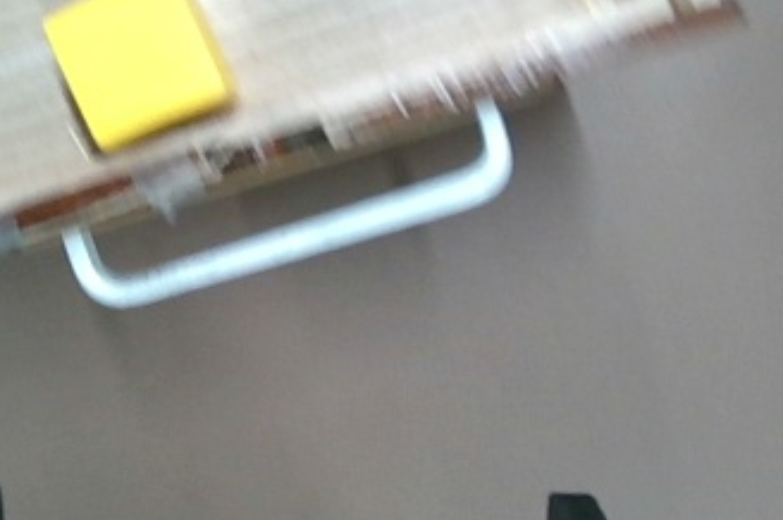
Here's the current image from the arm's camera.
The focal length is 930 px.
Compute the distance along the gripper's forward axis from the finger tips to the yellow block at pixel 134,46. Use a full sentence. To be level with the yellow block at pixel 134,46, the gripper must still advance 169 mm.
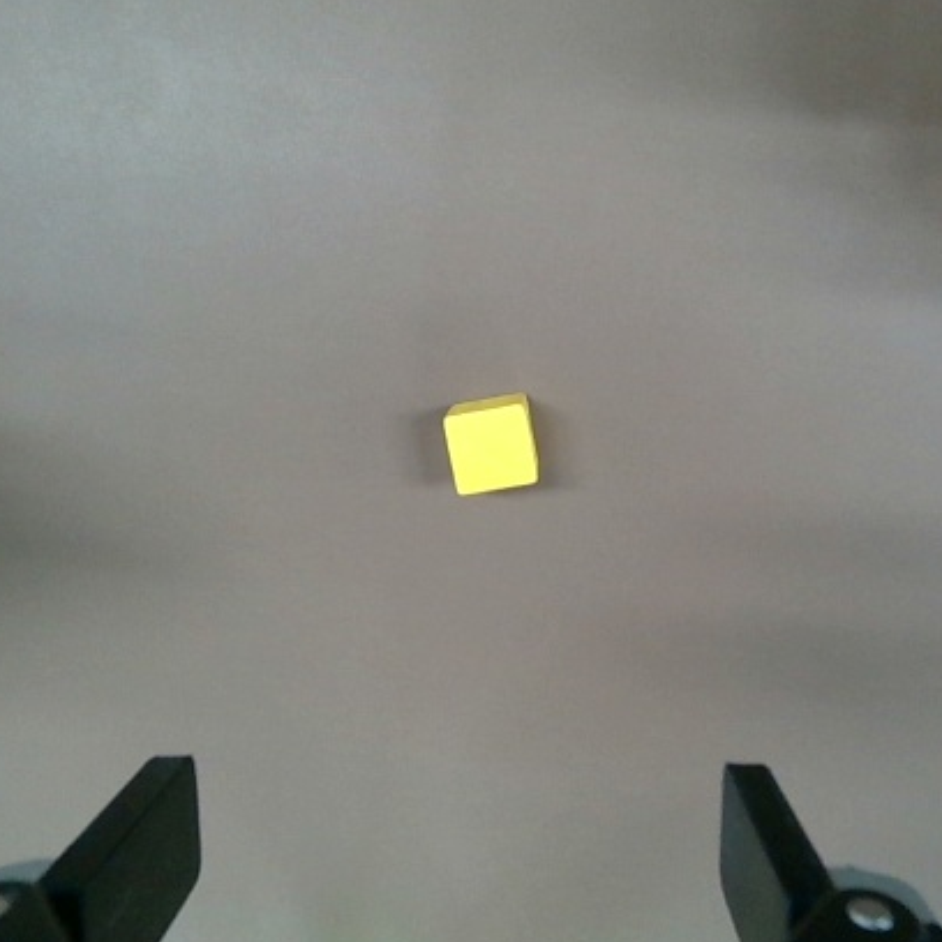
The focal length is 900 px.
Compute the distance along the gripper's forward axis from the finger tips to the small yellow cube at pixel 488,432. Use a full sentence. To be level with the small yellow cube at pixel 488,432, the gripper must still advance 372 mm.
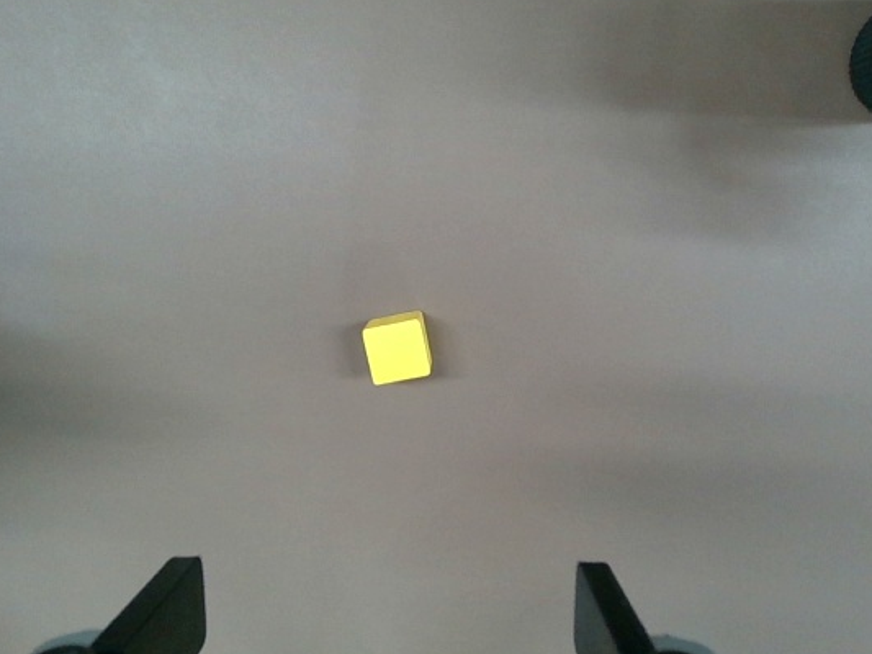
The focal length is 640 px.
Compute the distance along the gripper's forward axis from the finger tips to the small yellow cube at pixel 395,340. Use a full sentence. To be level with the small yellow cube at pixel 395,340, the gripper must still advance 366 mm.
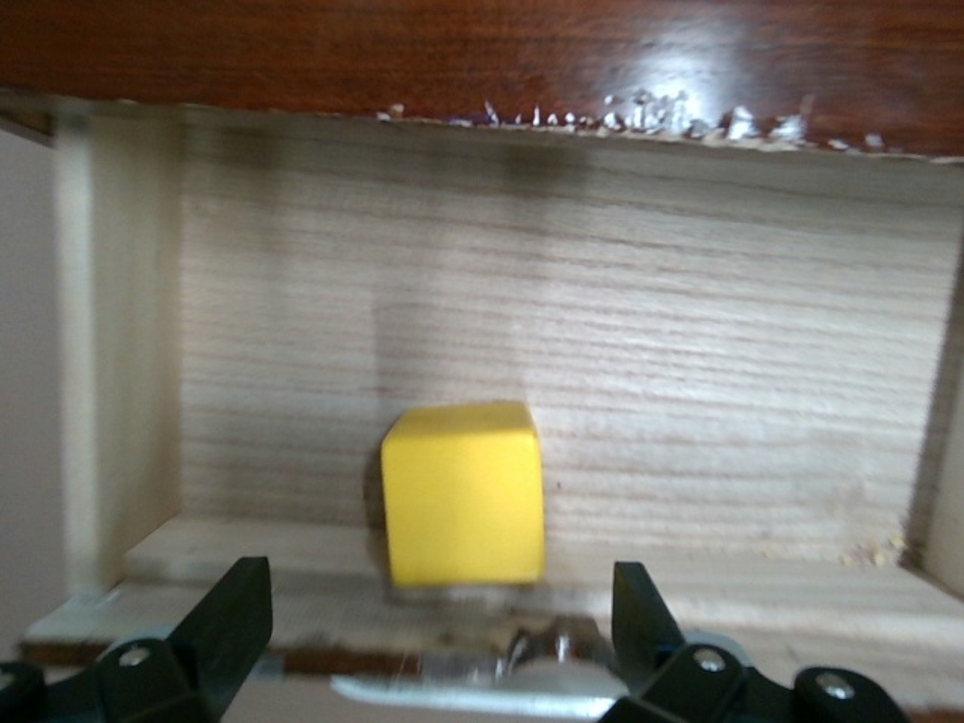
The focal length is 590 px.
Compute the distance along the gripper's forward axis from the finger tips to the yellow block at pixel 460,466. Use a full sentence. To be level with the yellow block at pixel 460,466, the gripper must still advance 22 mm.
